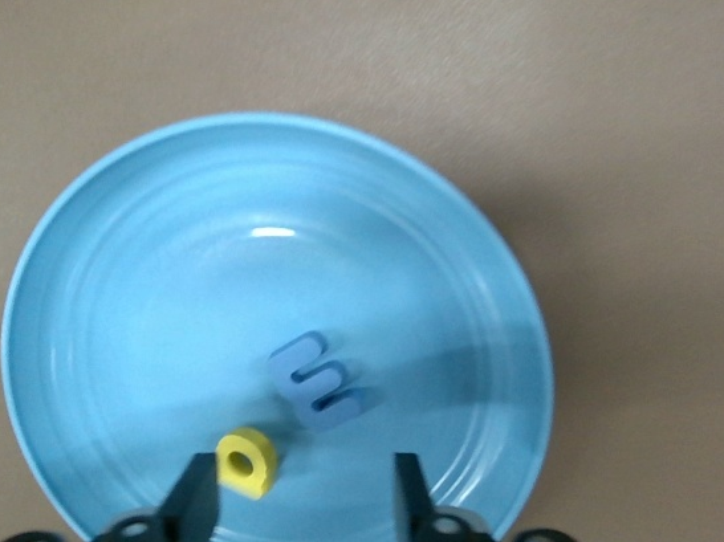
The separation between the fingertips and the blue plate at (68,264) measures 11.5 cm.
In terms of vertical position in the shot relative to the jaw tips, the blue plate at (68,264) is further up.
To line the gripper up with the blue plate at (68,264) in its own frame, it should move 8.9 cm left and 6.7 cm up.
